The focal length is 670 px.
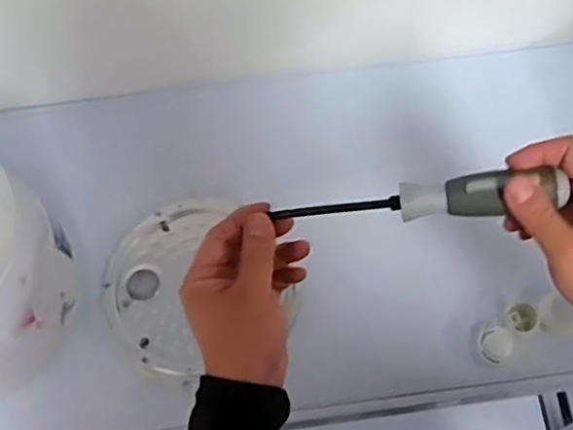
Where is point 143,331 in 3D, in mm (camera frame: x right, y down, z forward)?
(-141, 115, 689)

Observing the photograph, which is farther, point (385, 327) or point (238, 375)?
point (385, 327)

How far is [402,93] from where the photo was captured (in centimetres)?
78.6

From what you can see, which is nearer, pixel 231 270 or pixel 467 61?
pixel 231 270

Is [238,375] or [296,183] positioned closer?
[238,375]

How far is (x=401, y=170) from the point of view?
2.440 feet

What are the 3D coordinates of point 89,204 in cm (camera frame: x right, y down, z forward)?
(-21.6, -1.2, 77.1)

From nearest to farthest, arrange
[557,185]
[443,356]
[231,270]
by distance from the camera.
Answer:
[557,185], [231,270], [443,356]

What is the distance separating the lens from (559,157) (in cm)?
42.8

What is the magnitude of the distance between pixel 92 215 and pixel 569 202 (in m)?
0.524

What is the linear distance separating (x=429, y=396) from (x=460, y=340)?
0.063 m

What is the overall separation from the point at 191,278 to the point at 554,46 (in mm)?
557

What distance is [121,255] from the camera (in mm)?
721

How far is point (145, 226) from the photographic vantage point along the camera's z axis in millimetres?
736

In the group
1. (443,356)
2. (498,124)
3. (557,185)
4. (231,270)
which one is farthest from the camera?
(498,124)

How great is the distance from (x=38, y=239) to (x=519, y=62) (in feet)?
1.874

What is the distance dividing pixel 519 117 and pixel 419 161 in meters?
0.130

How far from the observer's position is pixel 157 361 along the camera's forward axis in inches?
26.32

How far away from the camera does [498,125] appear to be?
29.26 inches

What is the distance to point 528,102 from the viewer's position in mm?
756

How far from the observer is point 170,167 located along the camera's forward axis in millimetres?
799

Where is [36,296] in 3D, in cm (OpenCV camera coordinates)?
(-21.5, 7.0, 61.0)
